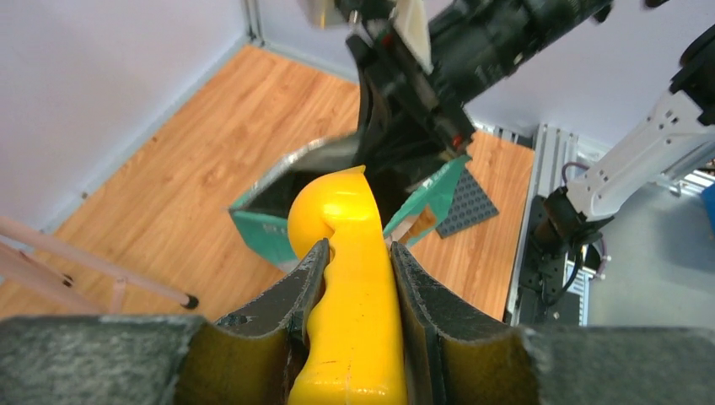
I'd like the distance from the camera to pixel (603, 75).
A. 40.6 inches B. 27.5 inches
B. 27.5 inches
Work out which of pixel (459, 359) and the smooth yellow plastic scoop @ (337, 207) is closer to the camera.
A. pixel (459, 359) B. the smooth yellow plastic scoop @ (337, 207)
A. pixel (459, 359)
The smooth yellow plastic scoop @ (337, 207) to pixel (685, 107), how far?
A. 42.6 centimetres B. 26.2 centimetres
A. 42.6 centimetres
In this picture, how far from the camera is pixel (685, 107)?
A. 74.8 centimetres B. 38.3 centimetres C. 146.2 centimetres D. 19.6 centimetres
B. 38.3 centimetres
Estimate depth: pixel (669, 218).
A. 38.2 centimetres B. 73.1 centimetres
B. 73.1 centimetres
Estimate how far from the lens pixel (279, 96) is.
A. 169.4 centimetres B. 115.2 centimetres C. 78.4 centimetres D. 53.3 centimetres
C. 78.4 centimetres
